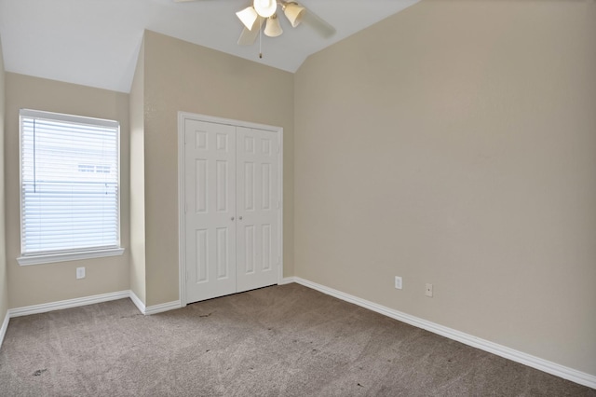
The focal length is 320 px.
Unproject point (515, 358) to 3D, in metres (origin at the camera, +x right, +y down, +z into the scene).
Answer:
(1.58, 1.16, 2.32)

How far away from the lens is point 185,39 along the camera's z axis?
11.0 feet

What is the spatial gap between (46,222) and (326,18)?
3.56m

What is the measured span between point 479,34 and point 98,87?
376 centimetres

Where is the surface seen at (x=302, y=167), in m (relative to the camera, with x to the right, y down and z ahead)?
(0.05, -0.41, 4.15)

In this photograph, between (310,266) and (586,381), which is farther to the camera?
(310,266)

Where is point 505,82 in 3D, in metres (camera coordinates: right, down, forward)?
(1.52, -0.85, 2.34)

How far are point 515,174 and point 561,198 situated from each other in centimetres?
31

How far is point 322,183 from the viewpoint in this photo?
387cm

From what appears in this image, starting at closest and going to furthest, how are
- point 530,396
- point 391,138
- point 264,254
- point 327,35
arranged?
point 530,396 → point 327,35 → point 391,138 → point 264,254

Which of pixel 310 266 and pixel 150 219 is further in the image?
pixel 310 266

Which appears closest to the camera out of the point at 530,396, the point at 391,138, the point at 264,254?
the point at 530,396

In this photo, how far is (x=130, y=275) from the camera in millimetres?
3727

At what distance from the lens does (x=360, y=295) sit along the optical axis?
11.2 feet

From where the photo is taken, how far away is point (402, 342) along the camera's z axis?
8.52ft

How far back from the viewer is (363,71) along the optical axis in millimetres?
3361

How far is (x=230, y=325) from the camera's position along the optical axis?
2932 mm

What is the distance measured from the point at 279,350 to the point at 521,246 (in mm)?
1944

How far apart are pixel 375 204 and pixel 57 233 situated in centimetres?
334

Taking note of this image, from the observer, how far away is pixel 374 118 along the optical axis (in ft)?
10.7

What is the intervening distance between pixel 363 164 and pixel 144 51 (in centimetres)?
245

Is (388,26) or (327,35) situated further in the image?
(388,26)

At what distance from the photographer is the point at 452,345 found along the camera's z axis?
254 centimetres
